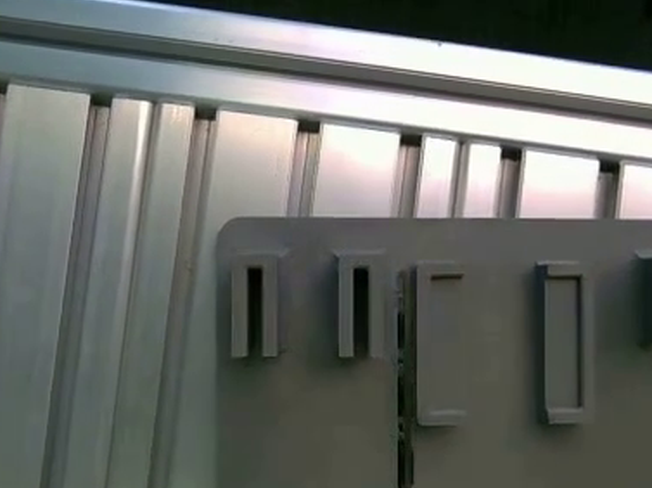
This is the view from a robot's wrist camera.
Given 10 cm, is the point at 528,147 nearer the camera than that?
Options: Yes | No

No

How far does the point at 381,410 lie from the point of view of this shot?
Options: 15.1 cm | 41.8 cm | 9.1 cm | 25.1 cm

25.1 cm

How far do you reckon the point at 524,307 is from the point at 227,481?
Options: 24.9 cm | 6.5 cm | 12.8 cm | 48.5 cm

12.8 cm

